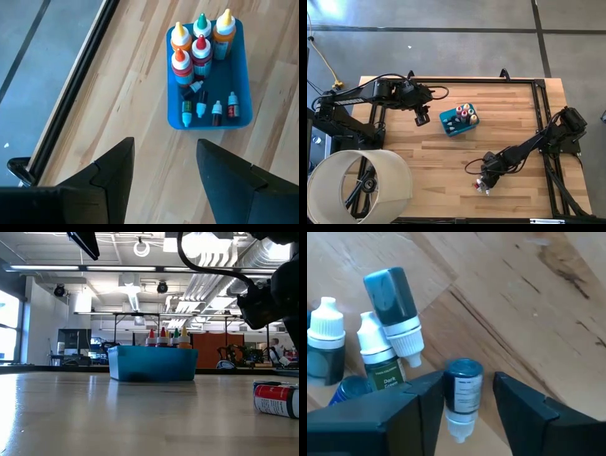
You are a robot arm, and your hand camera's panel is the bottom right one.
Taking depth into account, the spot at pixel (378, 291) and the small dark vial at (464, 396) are 6.1 cm apart.
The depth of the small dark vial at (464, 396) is 9.6 cm.
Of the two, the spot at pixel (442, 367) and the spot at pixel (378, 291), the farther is the spot at pixel (442, 367).
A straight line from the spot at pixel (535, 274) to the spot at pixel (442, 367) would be 6.4 cm long.
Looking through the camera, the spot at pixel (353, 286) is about 10.1 cm away.
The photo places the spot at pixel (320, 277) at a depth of 10.1 cm.
